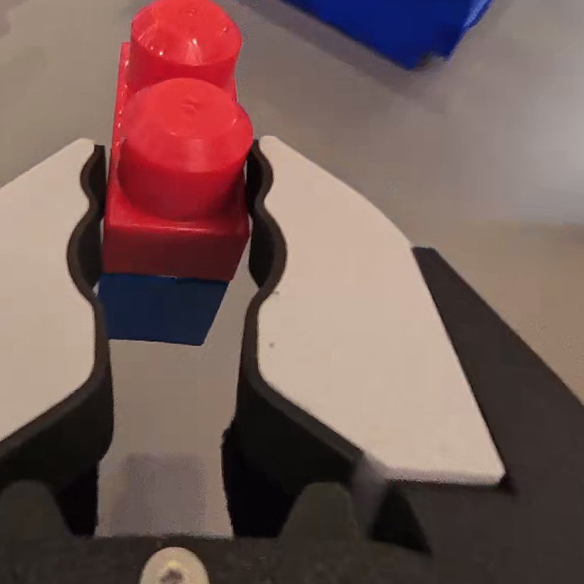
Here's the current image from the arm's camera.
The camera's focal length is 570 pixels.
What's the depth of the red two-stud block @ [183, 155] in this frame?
Depth: 104 millimetres.

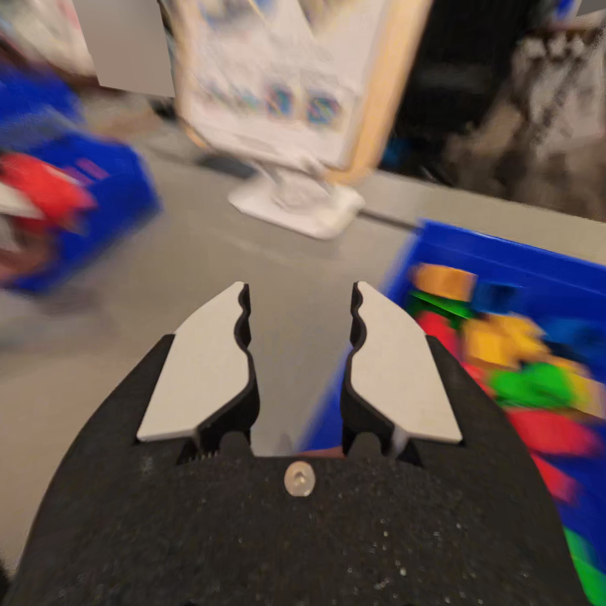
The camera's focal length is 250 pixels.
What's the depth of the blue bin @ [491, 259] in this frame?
Depth: 284 millimetres.

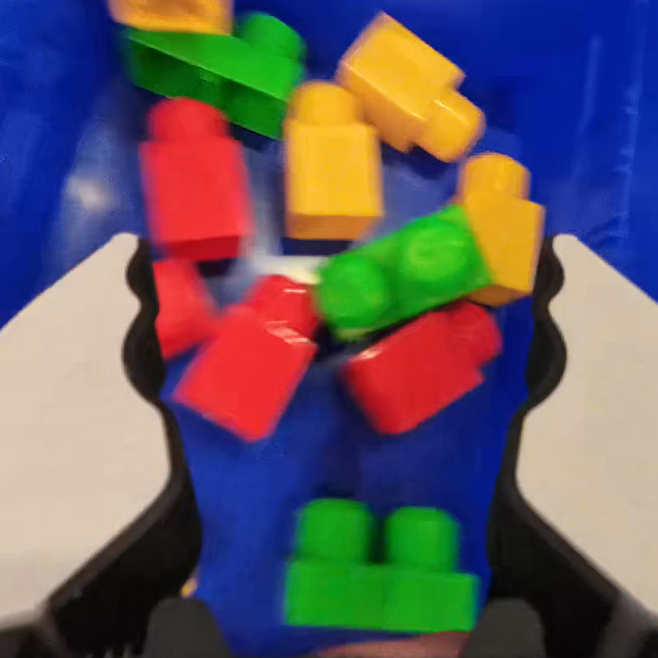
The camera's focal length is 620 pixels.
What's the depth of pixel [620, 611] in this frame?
Depth: 63 millimetres.

